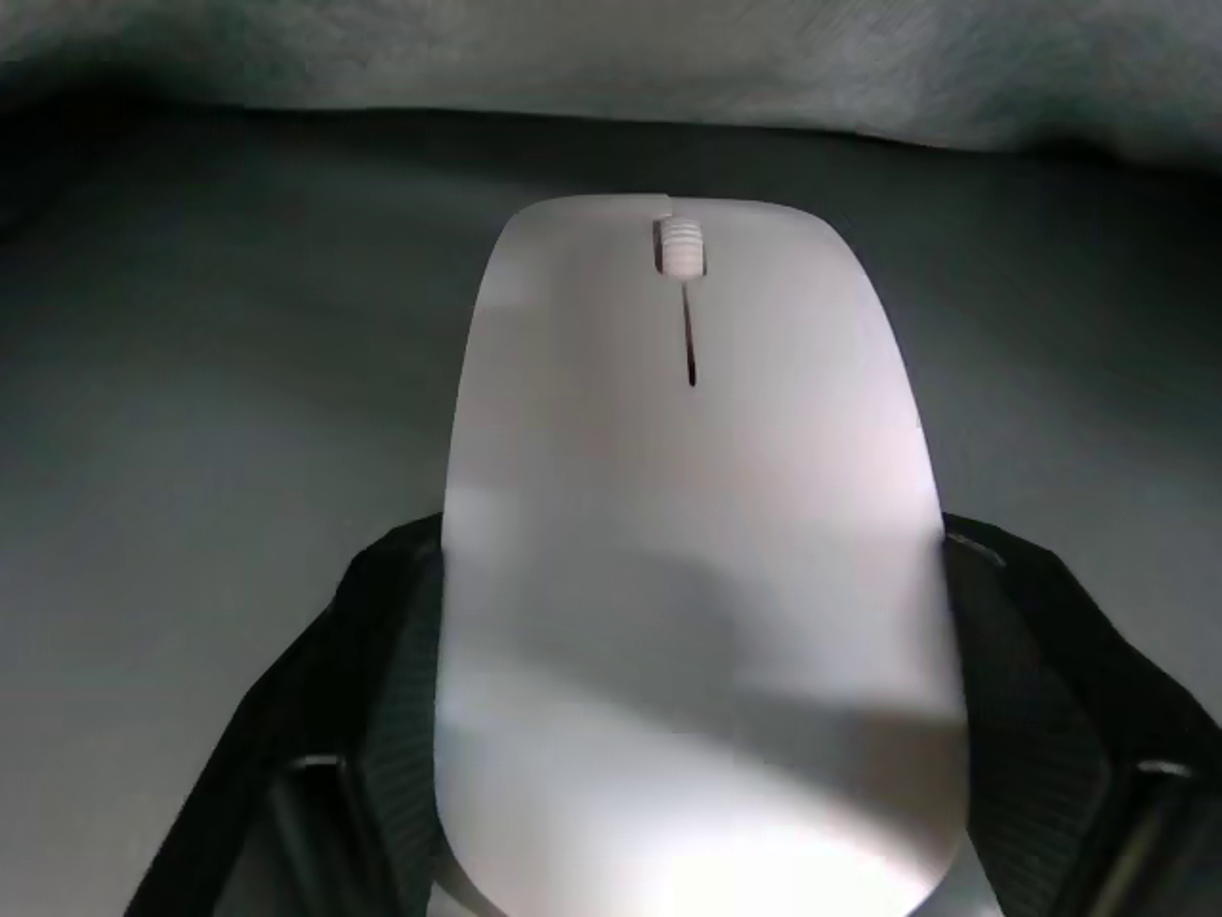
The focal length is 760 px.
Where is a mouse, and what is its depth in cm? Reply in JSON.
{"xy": [701, 715], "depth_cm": 7.5}
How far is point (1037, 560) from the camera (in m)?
0.077
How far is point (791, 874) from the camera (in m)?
0.070
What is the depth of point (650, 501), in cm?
8.5
